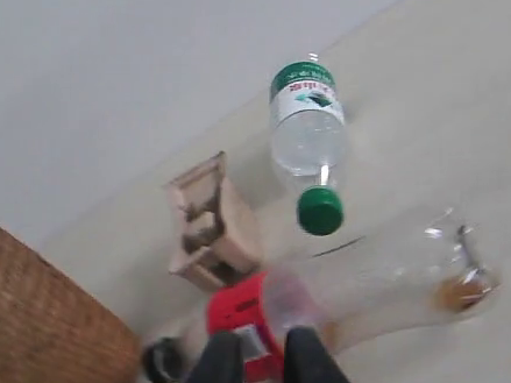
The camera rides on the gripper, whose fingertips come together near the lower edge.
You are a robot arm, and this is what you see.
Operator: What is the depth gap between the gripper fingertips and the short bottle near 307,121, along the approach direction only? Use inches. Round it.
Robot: 14 inches
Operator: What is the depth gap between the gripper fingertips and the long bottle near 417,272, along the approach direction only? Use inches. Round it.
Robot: 9 inches
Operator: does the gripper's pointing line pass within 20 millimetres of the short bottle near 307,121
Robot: nope
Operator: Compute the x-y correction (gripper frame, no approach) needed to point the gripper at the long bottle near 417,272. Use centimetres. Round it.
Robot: right: 10 centimetres, down: 8 centimetres
